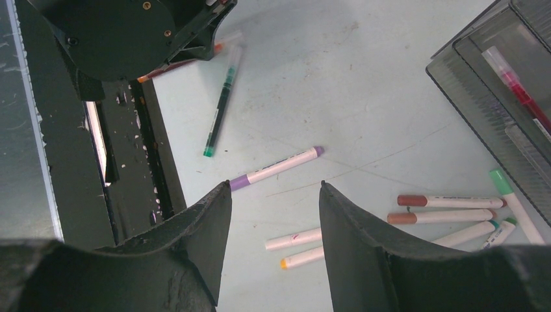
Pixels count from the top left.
Prompt: Forward distance along the tool axis, fingertips to the purple marker at pixel [276, 168]? Use centimetres. Round it.
Response: 12 centimeters

